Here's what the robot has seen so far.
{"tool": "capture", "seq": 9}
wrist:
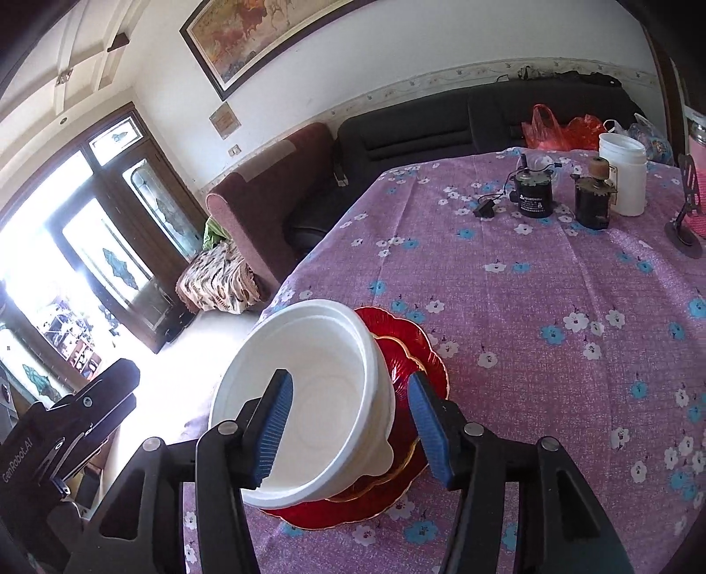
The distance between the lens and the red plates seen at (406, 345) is 0.222 metres.
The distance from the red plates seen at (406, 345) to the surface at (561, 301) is 0.170 metres.
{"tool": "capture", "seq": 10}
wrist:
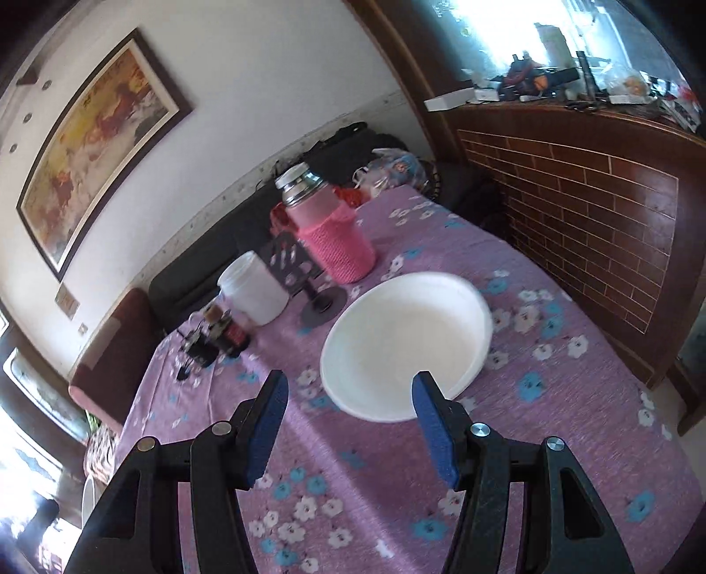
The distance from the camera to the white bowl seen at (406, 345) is 0.272 metres.
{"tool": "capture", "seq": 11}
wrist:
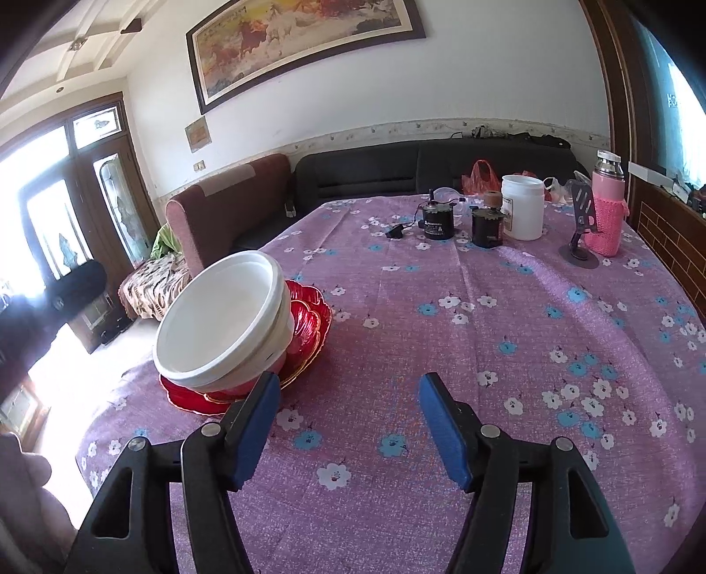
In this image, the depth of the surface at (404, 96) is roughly 1.296 metres.
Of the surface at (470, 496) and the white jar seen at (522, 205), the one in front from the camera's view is the surface at (470, 496).
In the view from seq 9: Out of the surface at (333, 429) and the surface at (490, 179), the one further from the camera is the surface at (490, 179).
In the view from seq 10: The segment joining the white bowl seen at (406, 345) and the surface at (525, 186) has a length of 0.888 metres.
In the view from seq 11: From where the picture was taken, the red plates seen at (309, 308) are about 0.294 metres away.
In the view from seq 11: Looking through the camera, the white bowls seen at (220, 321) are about 0.271 metres away.
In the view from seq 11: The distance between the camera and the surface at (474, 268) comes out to 0.358 metres.
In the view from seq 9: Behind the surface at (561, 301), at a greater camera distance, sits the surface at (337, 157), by 1.320 metres.
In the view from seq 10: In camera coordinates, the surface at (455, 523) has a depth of 0.137 metres.
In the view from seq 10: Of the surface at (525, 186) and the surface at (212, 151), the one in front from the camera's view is the surface at (525, 186).
